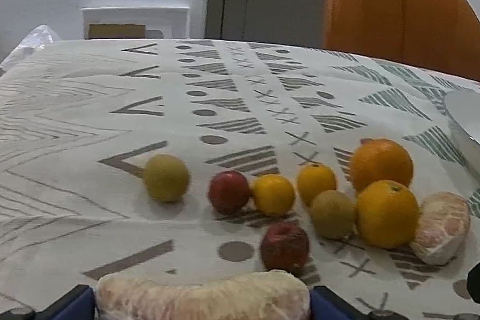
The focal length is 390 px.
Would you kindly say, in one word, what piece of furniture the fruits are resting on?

Table

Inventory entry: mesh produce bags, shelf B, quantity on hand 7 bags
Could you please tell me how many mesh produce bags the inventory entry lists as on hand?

7 bags

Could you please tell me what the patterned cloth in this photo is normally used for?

It is normally used to cover and protect a table.

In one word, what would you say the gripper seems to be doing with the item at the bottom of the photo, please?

Holding

the small red apple at 230,192, width
Use centimeters.

2.4 centimetres

